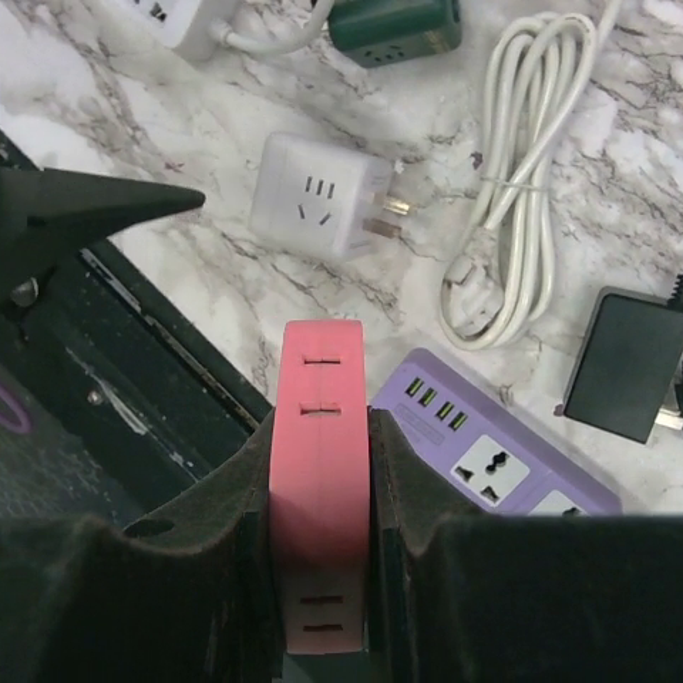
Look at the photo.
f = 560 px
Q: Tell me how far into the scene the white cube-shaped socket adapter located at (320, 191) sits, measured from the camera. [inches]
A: 11.2 inches.
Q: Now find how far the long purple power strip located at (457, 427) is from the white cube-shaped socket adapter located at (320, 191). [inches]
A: 5.9 inches.
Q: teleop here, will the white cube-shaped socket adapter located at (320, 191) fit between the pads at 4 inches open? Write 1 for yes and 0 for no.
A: 1
